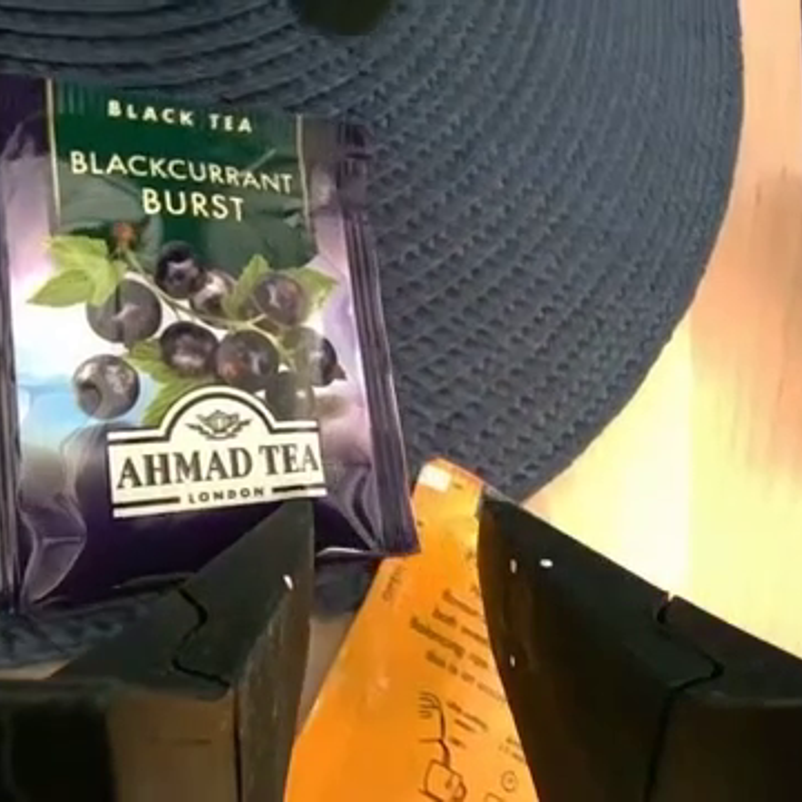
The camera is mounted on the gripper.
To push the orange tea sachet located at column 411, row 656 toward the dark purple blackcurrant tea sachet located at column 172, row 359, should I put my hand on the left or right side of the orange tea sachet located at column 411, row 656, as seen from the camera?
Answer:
Right
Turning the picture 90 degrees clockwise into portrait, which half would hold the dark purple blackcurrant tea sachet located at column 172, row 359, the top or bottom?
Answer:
Top
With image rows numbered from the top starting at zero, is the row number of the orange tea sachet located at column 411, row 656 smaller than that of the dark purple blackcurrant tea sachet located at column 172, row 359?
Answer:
No
